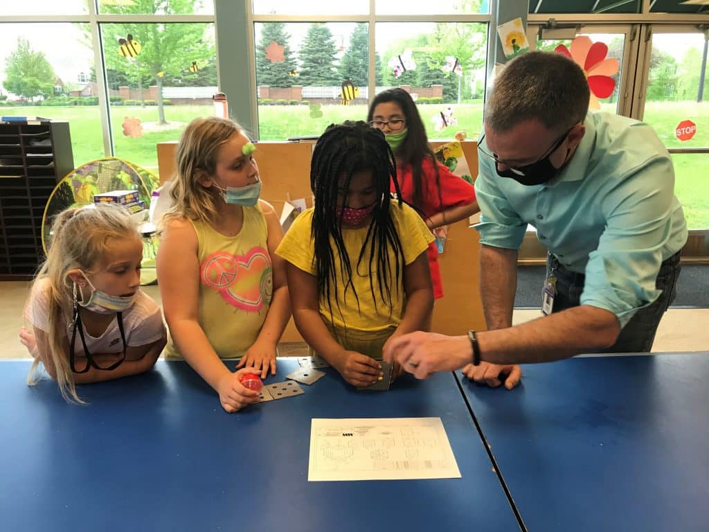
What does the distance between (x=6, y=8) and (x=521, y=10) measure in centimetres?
425

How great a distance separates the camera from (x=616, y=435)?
1.08 meters

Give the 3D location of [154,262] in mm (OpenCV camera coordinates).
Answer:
(-1584, -30, 4242)

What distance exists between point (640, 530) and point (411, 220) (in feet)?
2.95

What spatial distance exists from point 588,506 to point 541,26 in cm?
450

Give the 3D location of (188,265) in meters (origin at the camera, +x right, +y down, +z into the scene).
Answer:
(-0.43, 0.00, 1.39)

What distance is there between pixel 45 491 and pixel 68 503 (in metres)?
0.06

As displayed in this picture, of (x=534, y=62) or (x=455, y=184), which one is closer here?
(x=534, y=62)

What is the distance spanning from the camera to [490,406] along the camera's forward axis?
1.19m

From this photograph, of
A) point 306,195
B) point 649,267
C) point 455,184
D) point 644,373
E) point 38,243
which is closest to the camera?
point 649,267

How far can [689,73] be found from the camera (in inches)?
185

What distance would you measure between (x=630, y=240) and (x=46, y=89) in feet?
16.3

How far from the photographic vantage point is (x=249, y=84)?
4.46 m

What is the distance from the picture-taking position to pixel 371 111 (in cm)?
211

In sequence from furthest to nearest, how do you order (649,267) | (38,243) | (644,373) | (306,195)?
(38,243) > (306,195) > (644,373) > (649,267)

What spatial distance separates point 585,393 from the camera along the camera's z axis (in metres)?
1.24

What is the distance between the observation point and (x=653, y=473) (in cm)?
96

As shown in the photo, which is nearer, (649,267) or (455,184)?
(649,267)

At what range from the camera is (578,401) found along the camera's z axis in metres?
1.20

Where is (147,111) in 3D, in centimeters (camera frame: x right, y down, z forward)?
(-179, -134, 463)

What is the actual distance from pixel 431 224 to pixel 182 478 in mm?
1420

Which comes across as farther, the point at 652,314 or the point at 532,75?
the point at 652,314

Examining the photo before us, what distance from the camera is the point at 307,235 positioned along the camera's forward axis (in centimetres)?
145
